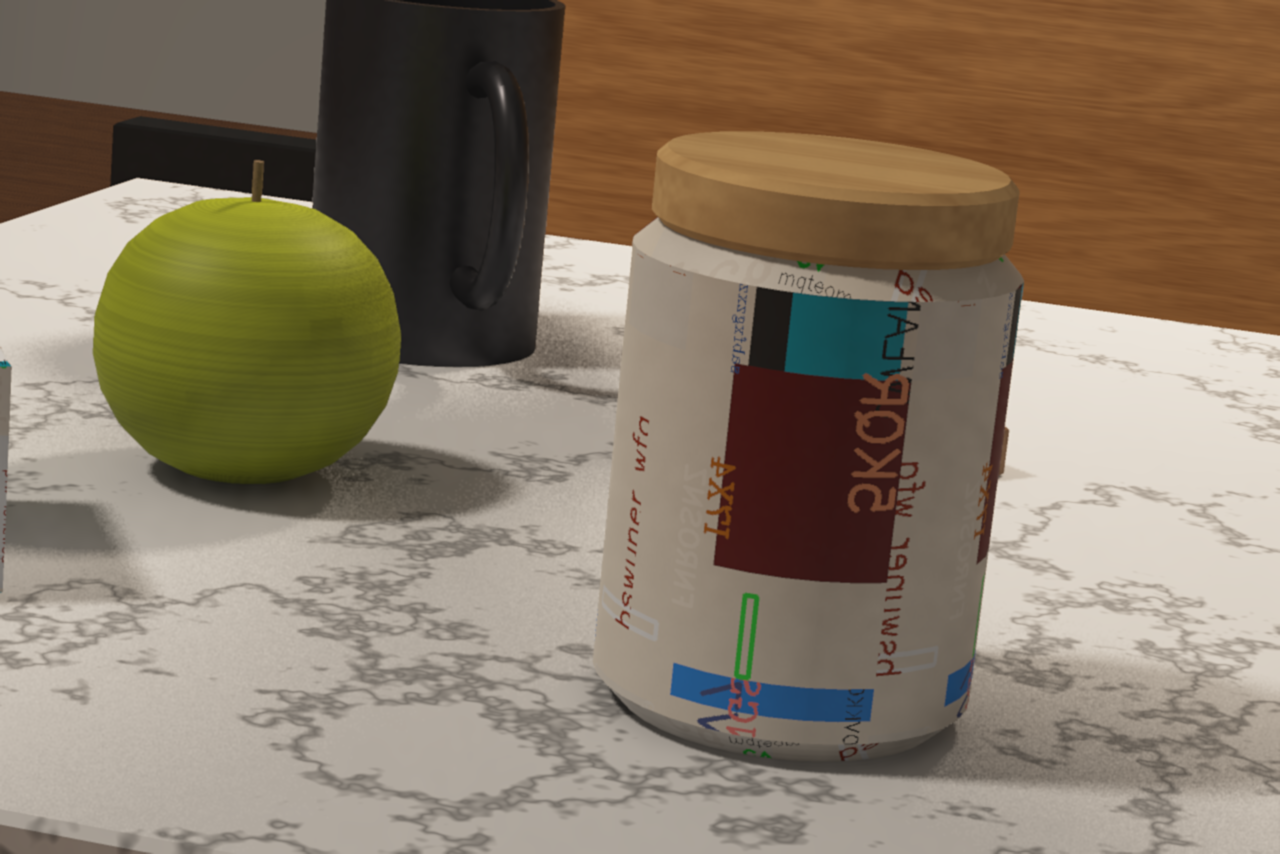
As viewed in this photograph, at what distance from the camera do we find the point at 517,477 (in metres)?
0.75

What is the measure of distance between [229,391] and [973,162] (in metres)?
0.20

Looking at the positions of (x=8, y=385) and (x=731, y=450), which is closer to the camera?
(x=731, y=450)

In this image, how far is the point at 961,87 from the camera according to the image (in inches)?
52.69

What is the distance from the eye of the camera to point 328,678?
0.58 meters

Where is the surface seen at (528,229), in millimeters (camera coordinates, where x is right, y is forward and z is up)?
(-34, 867, 61)

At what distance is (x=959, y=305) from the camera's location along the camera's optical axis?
540 mm

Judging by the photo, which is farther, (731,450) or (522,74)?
(522,74)

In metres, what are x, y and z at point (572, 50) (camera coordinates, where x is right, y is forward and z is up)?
(-0.033, 1.379, 0.185)

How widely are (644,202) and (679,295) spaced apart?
0.85m

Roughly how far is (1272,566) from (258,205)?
0.28 metres

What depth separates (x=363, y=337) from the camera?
27.26 inches

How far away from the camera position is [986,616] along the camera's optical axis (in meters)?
0.67

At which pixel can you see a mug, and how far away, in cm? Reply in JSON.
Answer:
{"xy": [444, 163], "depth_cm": 84.4}

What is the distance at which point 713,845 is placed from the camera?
51.5 cm

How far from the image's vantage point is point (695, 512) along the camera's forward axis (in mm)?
549

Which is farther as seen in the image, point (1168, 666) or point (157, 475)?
point (157, 475)

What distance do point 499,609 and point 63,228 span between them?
1.415ft
